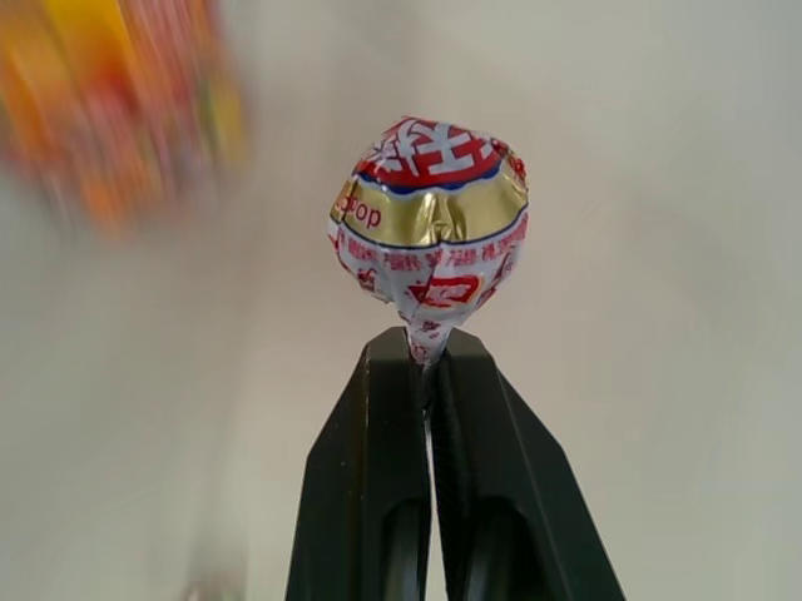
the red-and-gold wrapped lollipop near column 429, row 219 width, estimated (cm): 3.0
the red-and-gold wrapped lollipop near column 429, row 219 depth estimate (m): 0.071
